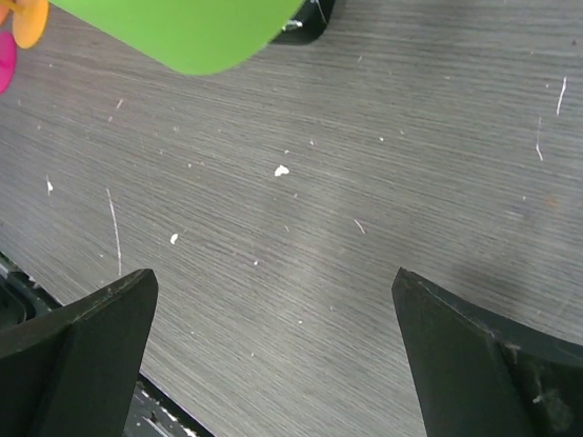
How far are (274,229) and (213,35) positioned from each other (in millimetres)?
164

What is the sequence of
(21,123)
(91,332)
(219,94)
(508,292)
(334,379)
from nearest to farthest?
(91,332), (508,292), (334,379), (219,94), (21,123)

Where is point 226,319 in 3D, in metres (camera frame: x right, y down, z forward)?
(-0.045, 0.070, 0.285)

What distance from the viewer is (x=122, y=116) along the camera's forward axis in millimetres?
358

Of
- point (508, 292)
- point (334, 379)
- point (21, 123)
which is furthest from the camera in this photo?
point (21, 123)

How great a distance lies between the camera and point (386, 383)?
225mm

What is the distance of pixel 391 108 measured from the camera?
23.4 centimetres

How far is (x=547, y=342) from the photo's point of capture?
0.083 meters

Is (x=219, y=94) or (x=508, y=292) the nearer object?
(x=508, y=292)

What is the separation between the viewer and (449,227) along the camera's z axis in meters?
0.214

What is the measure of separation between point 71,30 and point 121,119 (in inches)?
5.27

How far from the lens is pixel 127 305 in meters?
0.121

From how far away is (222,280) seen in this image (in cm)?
29.0

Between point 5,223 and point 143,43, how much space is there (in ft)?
1.455

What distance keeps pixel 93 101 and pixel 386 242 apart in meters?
0.307

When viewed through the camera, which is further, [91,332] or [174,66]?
[174,66]

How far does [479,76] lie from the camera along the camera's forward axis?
0.212 metres

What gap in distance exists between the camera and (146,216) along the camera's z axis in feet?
1.096

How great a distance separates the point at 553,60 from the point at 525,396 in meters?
0.181

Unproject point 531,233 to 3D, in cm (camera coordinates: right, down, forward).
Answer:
(11.3, 0.7, 19.5)

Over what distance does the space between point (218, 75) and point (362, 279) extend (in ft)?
0.592

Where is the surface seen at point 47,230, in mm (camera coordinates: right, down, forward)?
(-248, 12, 411)

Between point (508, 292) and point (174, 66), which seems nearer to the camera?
point (174, 66)
